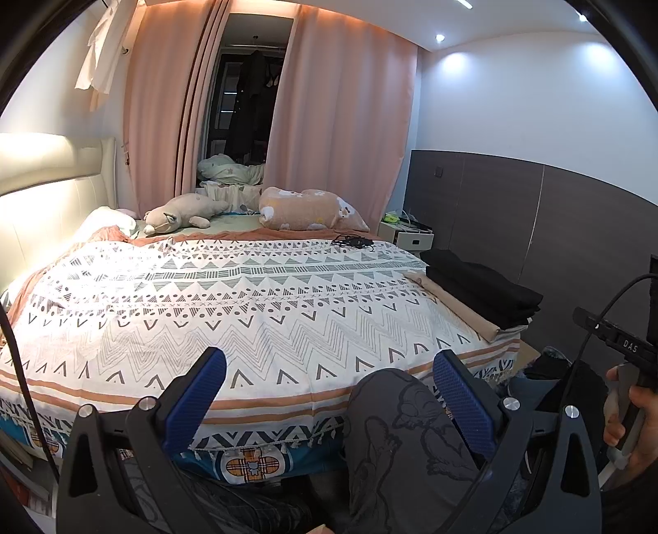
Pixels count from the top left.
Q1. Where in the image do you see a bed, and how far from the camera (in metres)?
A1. (247, 296), 0.63 m

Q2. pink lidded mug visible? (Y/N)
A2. N

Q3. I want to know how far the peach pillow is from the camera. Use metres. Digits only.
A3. 1.38

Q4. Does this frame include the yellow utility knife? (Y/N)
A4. N

